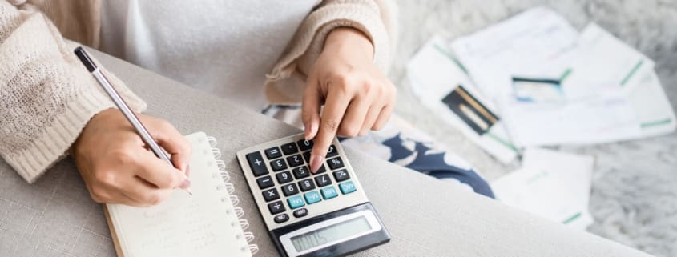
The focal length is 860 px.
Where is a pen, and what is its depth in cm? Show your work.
Pixel: (122, 106)
Opposite edges: (76, 48), (191, 194)
Size in pixels = √((191 - 76)² + (194 - 48)²) = 186 px
Physical size ≈ 13.4 cm
Depth = focal length × physical size / size in pixels = 860 × 13.4 / 186 = 62.0 cm
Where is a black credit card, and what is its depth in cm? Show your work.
Pixel: (470, 110)
Opposite edges: (449, 93), (490, 126)
Size in pixels = √((490 - 449)² + (126 - 93)²) = 53 px
Physical size ≈ 8.2 cm
Depth = focal length × physical size / size in pixels = 860 × 8.2 / 53 = 133.1 cm
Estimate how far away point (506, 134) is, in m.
1.311
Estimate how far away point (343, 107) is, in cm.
73.3
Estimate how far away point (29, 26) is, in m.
0.678
